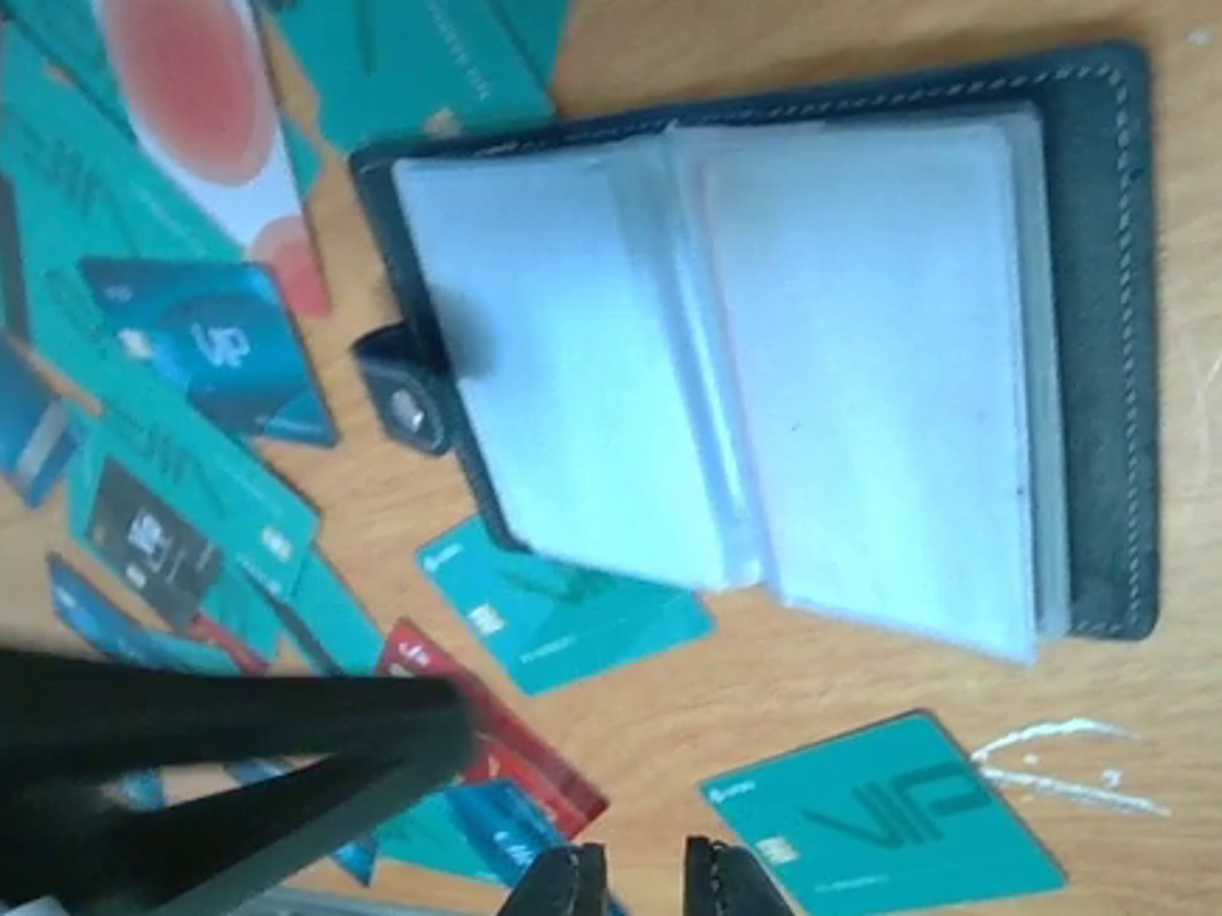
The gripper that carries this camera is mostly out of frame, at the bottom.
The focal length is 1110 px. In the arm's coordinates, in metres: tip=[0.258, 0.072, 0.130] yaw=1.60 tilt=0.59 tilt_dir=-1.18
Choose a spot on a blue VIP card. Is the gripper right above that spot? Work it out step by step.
Blue VIP card: at (880, 819)
Going straight down, the gripper lands at: (1034, 357)
Error right in the image ≈ -0.013 m
Error up in the image ≈ -0.137 m
Image right, in the arm's axes = (cos(yaw), sin(yaw)) = (cos(1.60), sin(1.60)) = (-0.029, 1.000)
Image up, in the arm's axes = (-sin(yaw), cos(yaw)) = (-1.000, -0.029)
Move = error right · image right + error up · image up = -0.013 · (-0.029, 1.000) + (-0.137) · (-1.000, -0.029) = (0.137, -0.009) m
Goal = tip + move = (0.258, 0.072) + (0.137, -0.009) = (0.395, 0.063) m
Distance to move = √(0.137² + (-0.009)²) = 0.137 m
Lined up (within 0.02 m)? 0.137 ≥ 0.02, so no
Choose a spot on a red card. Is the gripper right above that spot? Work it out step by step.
Red card: at (512, 754)
Going straight down, the gripper lands at: (1034, 357)
Error right in the image ≈ -0.129 m
Error up in the image ≈ -0.186 m
Image right, in the arm's axes = (cos(yaw), sin(yaw)) = (cos(1.60), sin(1.60)) = (-0.029, 1.000)
Image up, in the arm's axes = (-sin(yaw), cos(yaw)) = (-1.000, -0.029)
Move = error right · image right + error up · image up = -0.129 · (-0.029, 1.000) + (-0.186) · (-1.000, -0.029) = (0.190, -0.124) m
Goal = tip + move = (0.258, 0.072) + (0.190, -0.124) = (0.448, -0.052) m
Distance to move = √(0.190² + (-0.124)²) = 0.227 m
Lined up (within 0.02 m)? 0.227 ≥ 0.02, so no
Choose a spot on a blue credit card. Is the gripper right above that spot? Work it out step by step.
Blue credit card: at (206, 321)
Going straight down, the gripper lands at: (1034, 357)
Error right in the image ≈ -0.220 m
Error up in the image ≈ -0.058 m, ignoring height (the point only appears above the landing spot because of the viewpoint)
Image right, in the arm's axes = (cos(yaw), sin(yaw)) = (cos(1.60), sin(1.60)) = (-0.029, 1.000)
Image up, in the arm's axes = (-sin(yaw), cos(yaw)) = (-1.000, -0.029)
Move = error right · image right + error up · image up = -0.220 · (-0.029, 1.000) + (-0.058) · (-1.000, -0.029) = (0.064, -0.218) m
Goal = tip + move = (0.258, 0.072) + (0.064, -0.218) = (0.322, -0.146) m
Distance to move = √(0.064² + (-0.218)²) = 0.227 m
Lined up (within 0.02 m)? 0.227 ≥ 0.02, so no
